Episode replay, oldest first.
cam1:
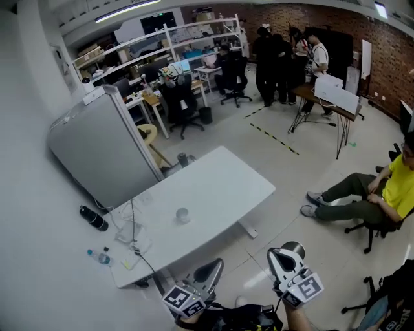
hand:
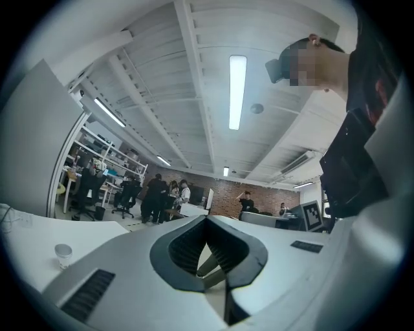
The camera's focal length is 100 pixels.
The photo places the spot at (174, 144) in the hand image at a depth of 3.62m.
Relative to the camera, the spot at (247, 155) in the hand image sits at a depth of 3.25m.
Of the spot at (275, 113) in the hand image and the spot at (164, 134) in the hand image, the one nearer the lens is the spot at (275, 113) in the hand image.
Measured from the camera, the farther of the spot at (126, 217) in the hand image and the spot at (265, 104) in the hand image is the spot at (126, 217) in the hand image.
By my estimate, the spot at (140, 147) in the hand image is 4.10m from the camera.
